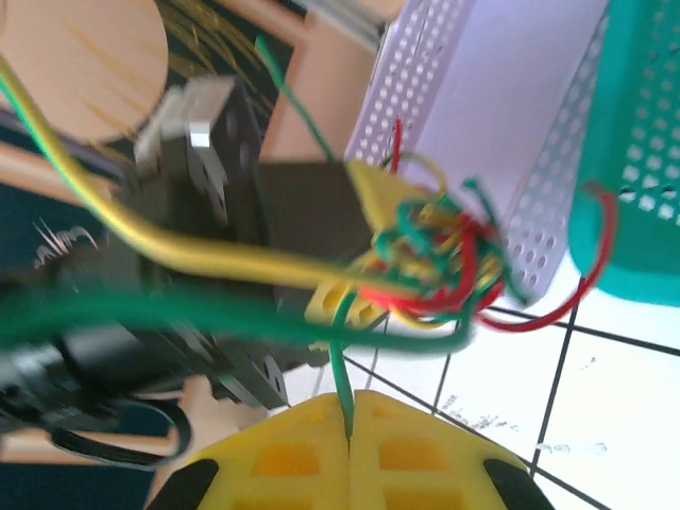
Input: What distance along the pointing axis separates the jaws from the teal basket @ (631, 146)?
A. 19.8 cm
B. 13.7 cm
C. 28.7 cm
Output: B
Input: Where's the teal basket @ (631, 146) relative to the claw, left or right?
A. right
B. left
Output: A
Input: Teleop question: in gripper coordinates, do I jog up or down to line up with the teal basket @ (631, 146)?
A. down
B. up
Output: B
